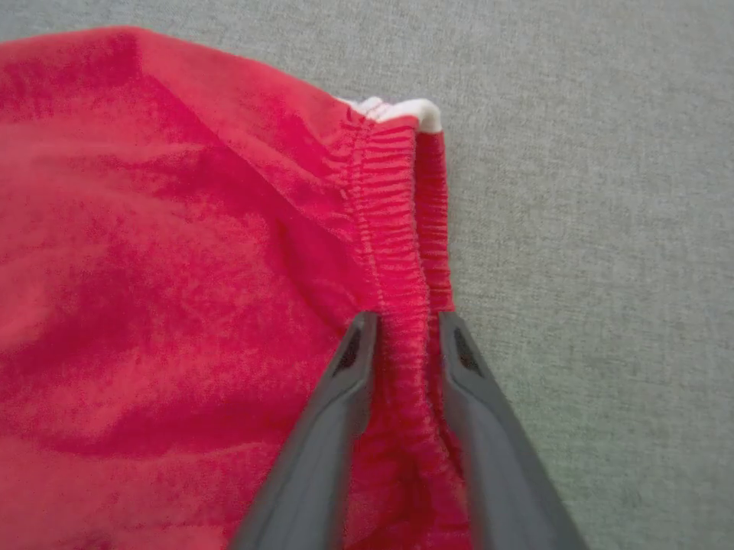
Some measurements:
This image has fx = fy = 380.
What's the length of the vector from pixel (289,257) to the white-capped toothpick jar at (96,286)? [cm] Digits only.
Not in frame.
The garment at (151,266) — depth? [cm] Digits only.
11.6
